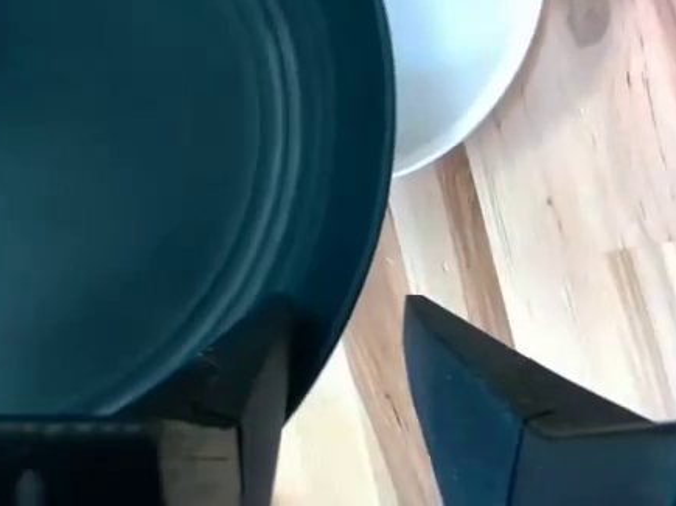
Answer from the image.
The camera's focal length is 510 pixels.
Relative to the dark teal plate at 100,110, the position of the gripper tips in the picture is lower.
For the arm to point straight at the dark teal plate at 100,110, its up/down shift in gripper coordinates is 1.6in up.
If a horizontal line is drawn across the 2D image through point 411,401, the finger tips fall above it.
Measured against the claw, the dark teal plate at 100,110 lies left.
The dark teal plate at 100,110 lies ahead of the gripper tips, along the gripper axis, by 1.1in.
